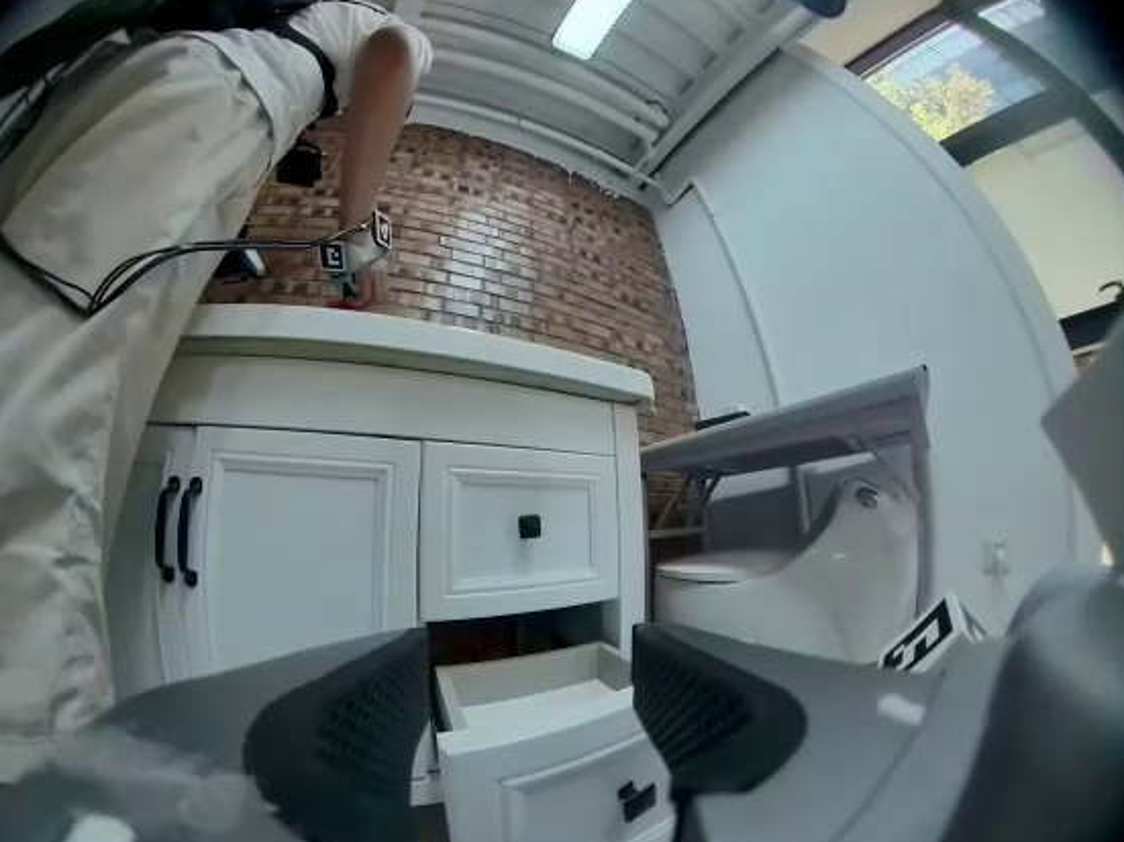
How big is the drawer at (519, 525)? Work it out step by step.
True size ≈ 21.6 cm
Edge pixels: (519, 449), (519, 612)
Size in the image = 612 - 449 = 163 px
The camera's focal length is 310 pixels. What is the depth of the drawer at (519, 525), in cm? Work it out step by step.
Depth = focal length × true size / size in the image = 310 × 21.6 / 163 = 41.1 cm
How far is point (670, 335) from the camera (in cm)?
122.3
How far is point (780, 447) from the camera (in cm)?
56.0
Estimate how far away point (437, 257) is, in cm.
91.2
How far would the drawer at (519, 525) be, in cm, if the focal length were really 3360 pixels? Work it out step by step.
Depth = focal length × true size / size in the image = 3360 × 21.6 / 163 = 445.3 cm
